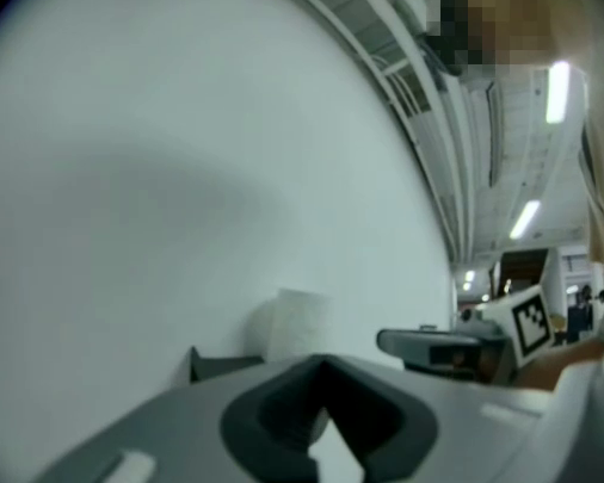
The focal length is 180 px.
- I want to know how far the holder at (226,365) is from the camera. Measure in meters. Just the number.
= 0.176
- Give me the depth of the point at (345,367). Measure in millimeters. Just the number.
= 79
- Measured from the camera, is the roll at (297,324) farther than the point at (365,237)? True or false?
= false
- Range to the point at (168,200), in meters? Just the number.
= 0.198
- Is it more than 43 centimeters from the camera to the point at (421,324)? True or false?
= true
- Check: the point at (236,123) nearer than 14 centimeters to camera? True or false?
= false
